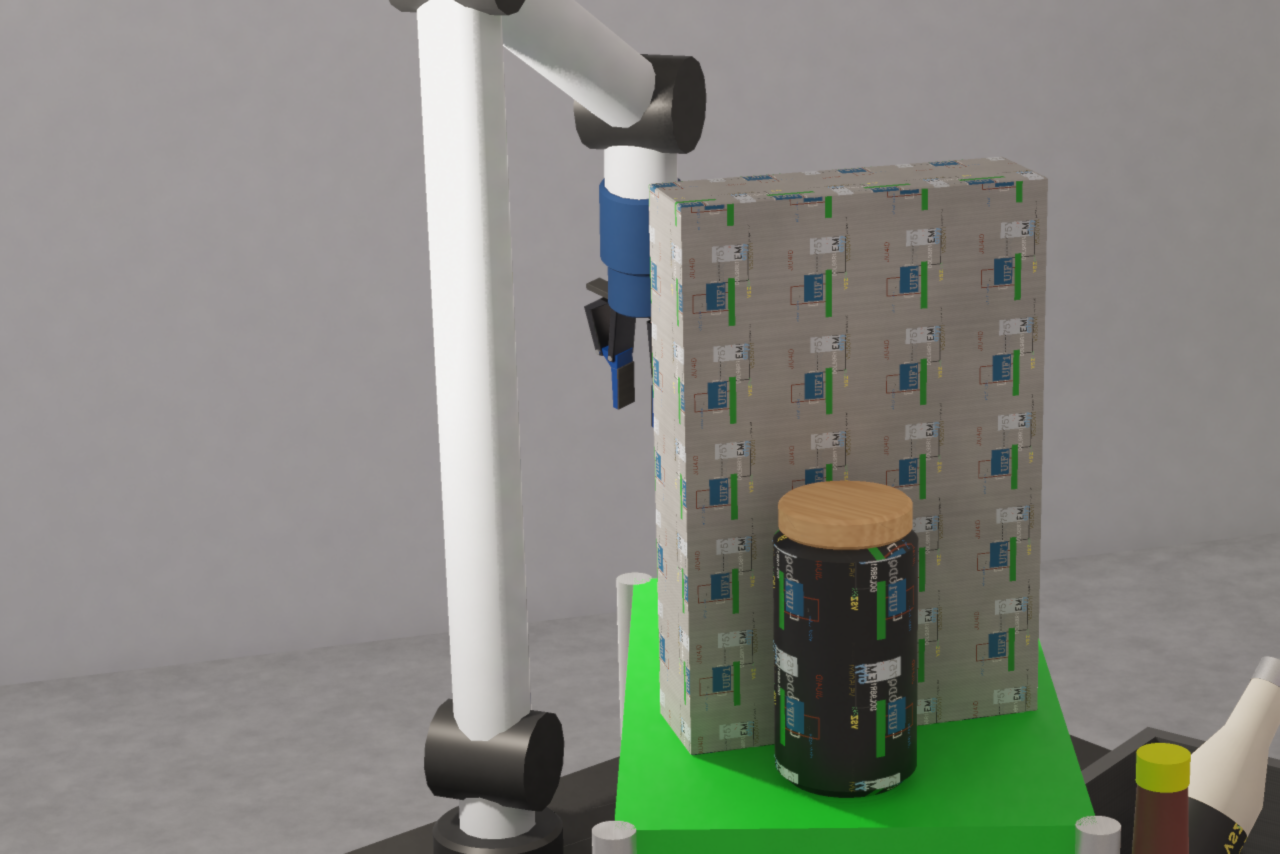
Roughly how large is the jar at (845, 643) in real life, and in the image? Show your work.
Real span ≈ 15.5 cm
Edge pixels: (845, 481), (845, 797)
Apparent span = 797 − 481 = 316 px
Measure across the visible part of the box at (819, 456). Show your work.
Real span ≈ 19.9 cm
Edge pixels: (655, 460), (1042, 451)
Apparent span = √((1042 − 655)² + (460 − 451)²) = 387 px
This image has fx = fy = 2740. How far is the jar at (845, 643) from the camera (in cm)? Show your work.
Depth = focal length × real span / apparent span = 2740 × 15.5 / 316 = 134.4 cm
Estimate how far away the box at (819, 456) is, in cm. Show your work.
Depth = focal length × real span / apparent span = 2740 × 19.9 / 387 = 140.9 cm
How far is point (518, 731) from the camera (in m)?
2.04
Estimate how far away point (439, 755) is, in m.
2.06
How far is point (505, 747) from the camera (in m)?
2.04
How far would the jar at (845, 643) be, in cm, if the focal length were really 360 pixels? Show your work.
Depth = focal length × real span / apparent span = 360 × 15.5 / 316 = 17.7 cm
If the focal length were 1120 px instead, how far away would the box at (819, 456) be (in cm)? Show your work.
Depth = focal length × real span / apparent span = 1120 × 19.9 / 387 = 57.6 cm
